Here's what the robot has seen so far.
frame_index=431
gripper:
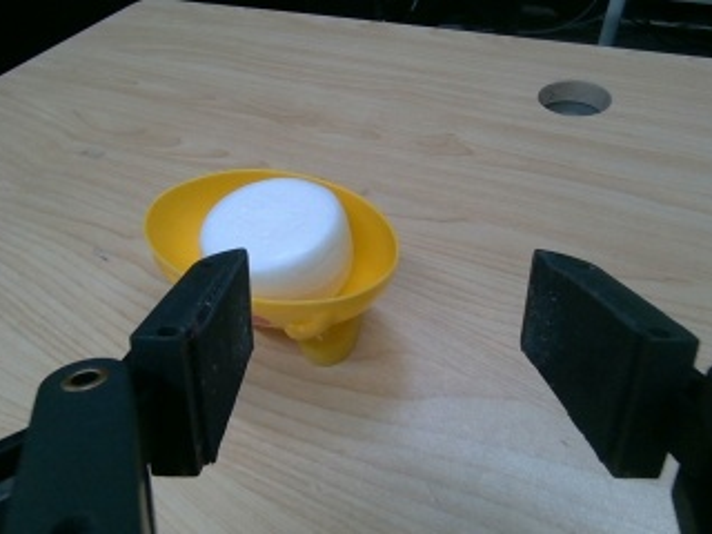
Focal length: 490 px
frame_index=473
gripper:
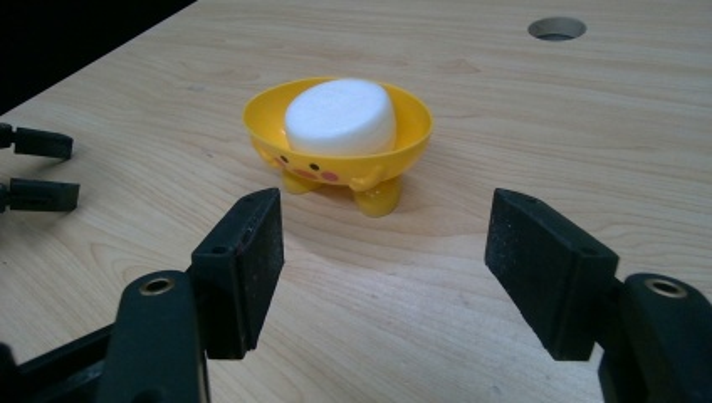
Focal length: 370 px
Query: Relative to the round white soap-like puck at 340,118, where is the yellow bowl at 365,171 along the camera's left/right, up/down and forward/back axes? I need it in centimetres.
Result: Right 1.4 cm, down 3.0 cm, back 0.4 cm
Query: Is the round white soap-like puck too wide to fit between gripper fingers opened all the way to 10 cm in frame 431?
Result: No
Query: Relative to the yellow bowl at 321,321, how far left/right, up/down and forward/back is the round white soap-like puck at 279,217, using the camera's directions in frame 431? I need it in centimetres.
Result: Left 1.9 cm, up 4.3 cm, forward 1.4 cm
